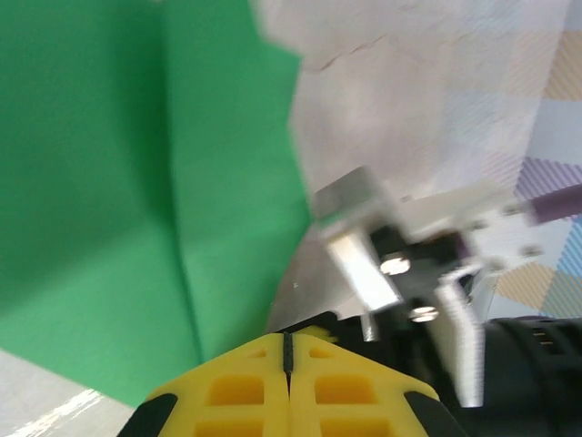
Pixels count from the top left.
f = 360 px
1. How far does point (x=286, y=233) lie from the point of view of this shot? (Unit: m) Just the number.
0.158
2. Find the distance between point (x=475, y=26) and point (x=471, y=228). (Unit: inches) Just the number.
8.6
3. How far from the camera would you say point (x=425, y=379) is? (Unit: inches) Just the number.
5.0
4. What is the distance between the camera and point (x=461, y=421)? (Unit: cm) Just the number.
11.9
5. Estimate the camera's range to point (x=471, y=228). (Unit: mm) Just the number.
101
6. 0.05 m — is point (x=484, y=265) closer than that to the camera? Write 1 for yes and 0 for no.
0
